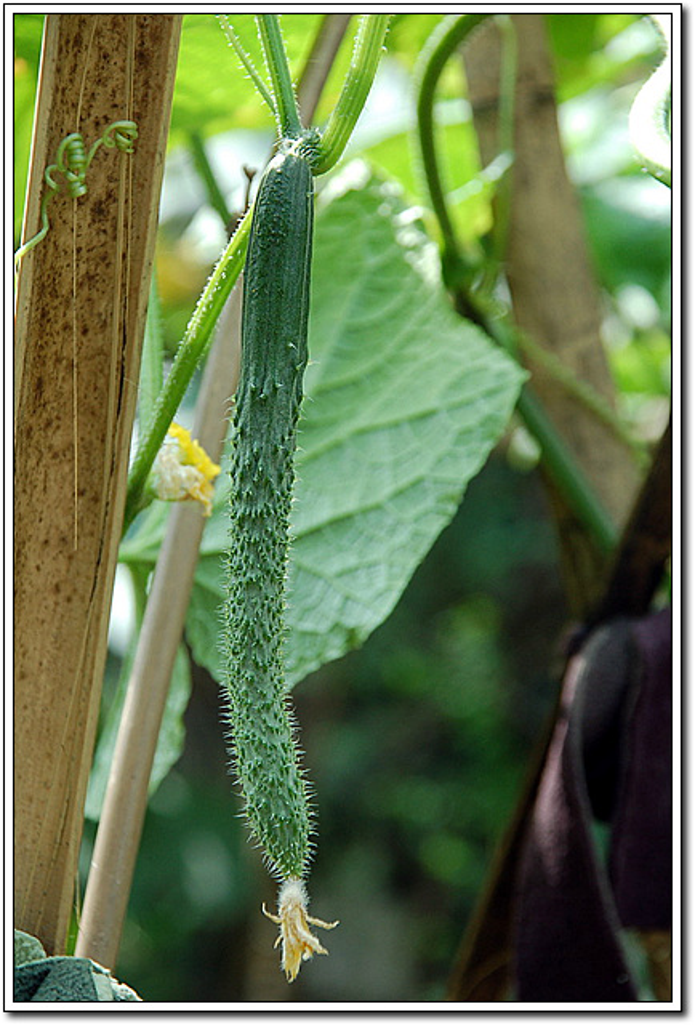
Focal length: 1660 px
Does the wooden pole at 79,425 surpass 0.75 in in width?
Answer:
Yep
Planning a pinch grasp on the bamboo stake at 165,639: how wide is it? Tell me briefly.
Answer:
Somewhere near 0.5 in.
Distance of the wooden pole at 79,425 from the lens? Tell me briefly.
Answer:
Estimated at 20.2 in.
